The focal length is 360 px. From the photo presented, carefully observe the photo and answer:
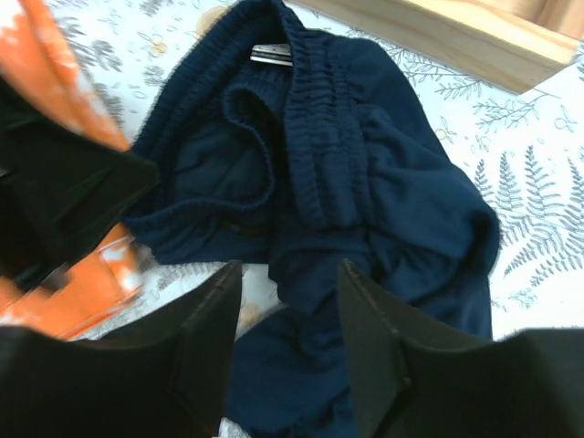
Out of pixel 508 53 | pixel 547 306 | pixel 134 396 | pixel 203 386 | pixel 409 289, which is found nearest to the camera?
pixel 134 396

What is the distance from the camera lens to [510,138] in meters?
0.268

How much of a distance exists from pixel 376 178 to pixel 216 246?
114mm

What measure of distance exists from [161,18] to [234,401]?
294 millimetres

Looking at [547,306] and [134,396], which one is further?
[547,306]

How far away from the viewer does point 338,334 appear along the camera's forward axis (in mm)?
228

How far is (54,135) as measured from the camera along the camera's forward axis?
0.492 feet

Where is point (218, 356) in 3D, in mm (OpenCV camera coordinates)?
(-21, 38, 103)

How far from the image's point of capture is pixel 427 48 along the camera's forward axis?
25.9 centimetres

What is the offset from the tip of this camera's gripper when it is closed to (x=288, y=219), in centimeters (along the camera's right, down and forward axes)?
(-0.1, -2.1, 7.2)

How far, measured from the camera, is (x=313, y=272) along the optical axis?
21.5 cm

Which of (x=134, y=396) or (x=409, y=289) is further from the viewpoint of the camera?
(x=409, y=289)

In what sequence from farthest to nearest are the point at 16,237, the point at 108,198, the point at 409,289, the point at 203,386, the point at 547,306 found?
the point at 547,306
the point at 409,289
the point at 108,198
the point at 16,237
the point at 203,386

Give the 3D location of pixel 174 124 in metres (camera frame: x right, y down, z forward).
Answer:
(-0.072, -0.060, 0.218)

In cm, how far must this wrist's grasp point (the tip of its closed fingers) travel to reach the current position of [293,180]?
6.6

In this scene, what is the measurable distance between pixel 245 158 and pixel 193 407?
6.57 inches

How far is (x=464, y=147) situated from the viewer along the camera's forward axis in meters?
0.270

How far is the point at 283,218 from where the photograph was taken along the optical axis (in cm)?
22.3

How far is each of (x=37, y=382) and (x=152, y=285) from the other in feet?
0.867

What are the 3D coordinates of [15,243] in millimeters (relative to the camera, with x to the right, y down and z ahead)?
(-101, 7, 129)

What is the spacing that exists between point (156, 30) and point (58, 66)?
0.079 metres

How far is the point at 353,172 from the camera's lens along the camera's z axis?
0.198m

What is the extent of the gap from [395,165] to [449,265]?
0.210 feet

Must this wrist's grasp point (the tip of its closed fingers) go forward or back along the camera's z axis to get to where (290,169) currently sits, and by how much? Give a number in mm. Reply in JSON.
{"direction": "forward", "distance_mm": 49}

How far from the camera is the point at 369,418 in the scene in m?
0.089

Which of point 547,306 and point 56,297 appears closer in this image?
point 56,297

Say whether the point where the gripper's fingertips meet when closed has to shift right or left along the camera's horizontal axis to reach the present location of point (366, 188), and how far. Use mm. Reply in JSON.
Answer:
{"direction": "right", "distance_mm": 42}
